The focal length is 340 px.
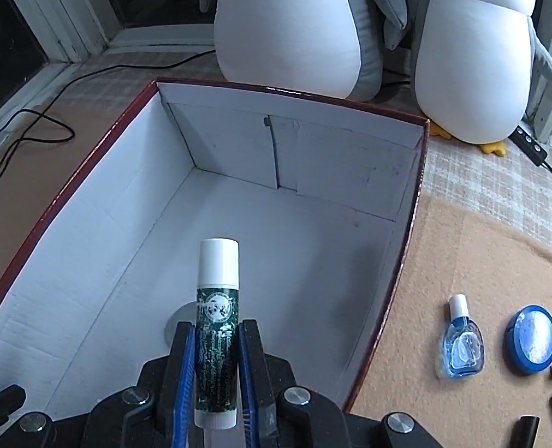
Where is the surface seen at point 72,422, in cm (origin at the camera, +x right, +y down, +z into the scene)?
(-4.8, 4.9, 6.0)

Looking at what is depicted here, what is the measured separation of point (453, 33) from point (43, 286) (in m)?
0.360

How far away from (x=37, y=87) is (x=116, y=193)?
453 millimetres

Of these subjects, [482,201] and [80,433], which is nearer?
[80,433]

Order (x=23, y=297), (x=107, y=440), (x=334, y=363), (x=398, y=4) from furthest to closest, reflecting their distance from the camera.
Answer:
(x=398, y=4)
(x=334, y=363)
(x=23, y=297)
(x=107, y=440)

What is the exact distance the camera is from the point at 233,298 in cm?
11.9

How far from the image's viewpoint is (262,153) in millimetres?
256

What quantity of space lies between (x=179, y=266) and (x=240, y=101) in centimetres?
13.2

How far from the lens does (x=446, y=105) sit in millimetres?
267

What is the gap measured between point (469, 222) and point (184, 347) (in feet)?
0.824

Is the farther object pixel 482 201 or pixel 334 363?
pixel 482 201

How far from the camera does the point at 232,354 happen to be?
4.34 inches

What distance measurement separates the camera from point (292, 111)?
20.7 cm

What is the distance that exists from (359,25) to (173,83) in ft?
0.575

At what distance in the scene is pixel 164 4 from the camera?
447 millimetres

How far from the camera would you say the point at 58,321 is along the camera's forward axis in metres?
0.192

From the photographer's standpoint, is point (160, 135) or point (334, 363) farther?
point (160, 135)

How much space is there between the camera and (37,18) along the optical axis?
403 millimetres

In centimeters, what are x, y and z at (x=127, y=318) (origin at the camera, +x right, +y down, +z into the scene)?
(-11.1, 7.2, 23.1)

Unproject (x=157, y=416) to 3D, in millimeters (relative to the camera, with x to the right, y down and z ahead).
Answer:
(-27, 46, 68)

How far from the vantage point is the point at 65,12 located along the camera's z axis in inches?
16.41

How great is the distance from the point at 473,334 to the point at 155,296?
233 mm

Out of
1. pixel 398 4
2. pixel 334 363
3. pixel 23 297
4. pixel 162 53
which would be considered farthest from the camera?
pixel 162 53
